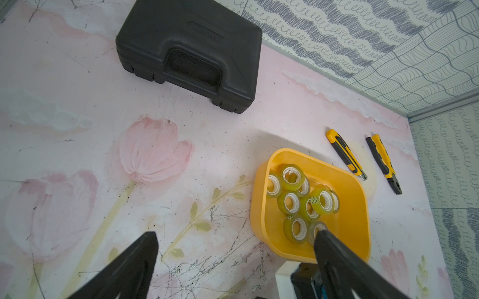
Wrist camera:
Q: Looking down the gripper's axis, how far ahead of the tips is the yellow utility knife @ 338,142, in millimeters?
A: 328 mm.
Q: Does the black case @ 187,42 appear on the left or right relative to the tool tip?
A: Left.
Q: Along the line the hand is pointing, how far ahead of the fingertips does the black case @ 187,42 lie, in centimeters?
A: 26 cm.
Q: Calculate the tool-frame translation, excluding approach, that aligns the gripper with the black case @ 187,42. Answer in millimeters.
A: 82 mm left; 105 mm up.
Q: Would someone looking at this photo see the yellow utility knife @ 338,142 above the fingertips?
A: Yes.
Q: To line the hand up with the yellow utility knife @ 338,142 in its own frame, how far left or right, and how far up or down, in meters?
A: 0.26 m right; 0.10 m down.
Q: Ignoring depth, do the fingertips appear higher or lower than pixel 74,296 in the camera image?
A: Higher.
